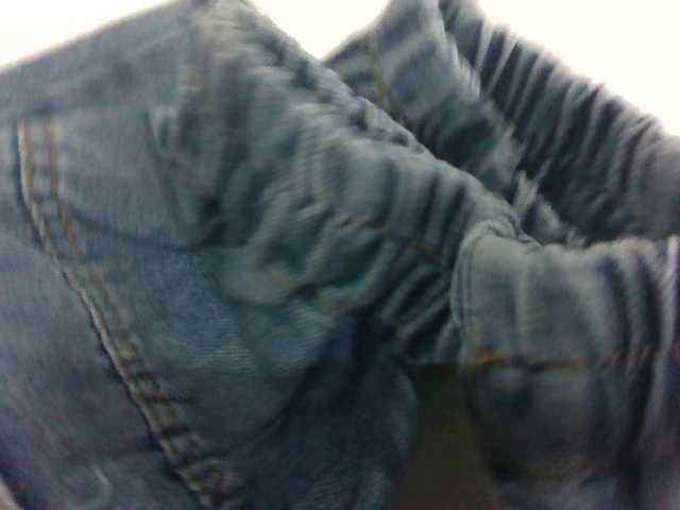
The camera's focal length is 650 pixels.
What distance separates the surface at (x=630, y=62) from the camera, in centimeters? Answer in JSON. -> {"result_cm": 43.5}
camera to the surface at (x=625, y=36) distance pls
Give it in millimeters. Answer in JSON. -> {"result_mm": 444}
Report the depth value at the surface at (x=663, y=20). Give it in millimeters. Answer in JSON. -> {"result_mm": 463}
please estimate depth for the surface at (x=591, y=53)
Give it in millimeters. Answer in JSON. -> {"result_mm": 427}
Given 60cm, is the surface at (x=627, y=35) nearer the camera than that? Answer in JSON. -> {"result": true}
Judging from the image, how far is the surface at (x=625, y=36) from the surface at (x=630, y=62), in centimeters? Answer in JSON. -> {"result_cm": 2.2}
